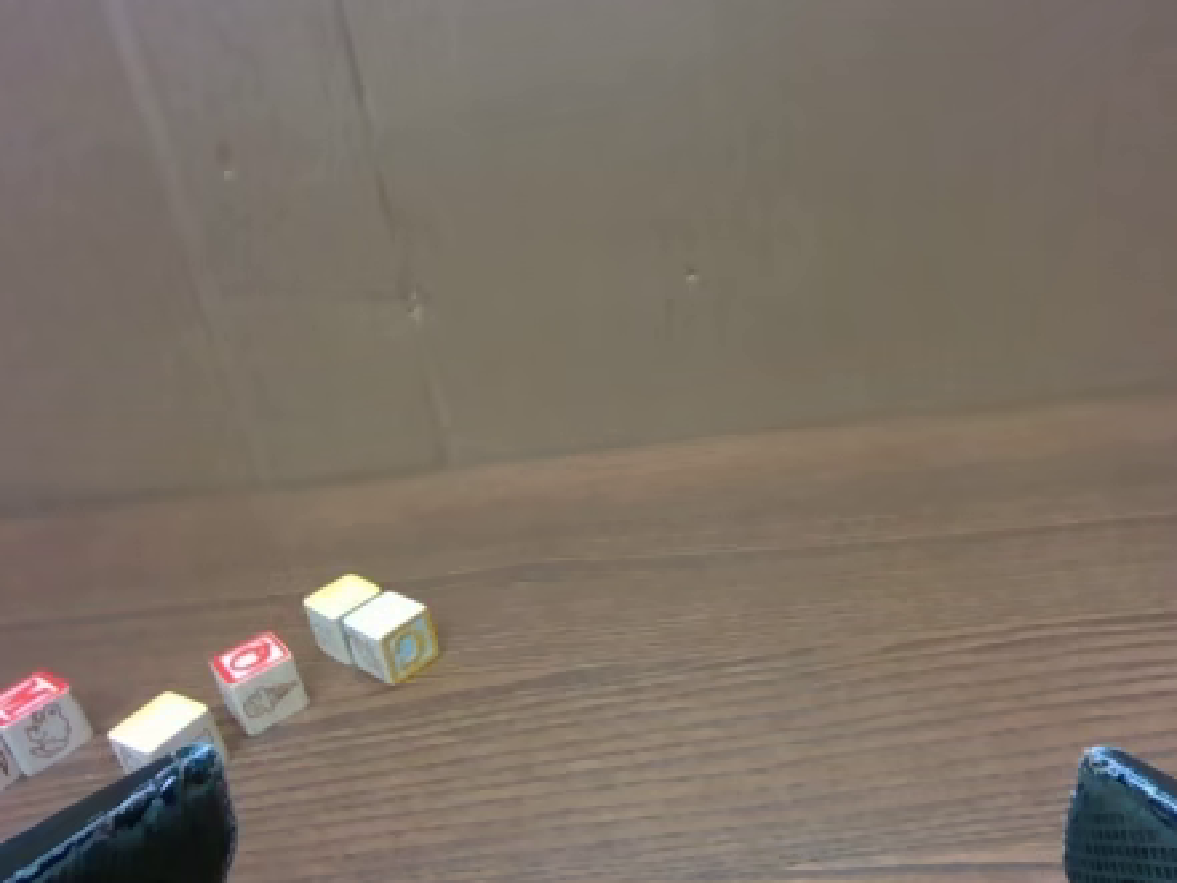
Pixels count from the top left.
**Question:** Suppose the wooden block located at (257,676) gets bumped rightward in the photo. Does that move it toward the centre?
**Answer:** yes

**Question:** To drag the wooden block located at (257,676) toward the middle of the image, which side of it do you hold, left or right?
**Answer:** right

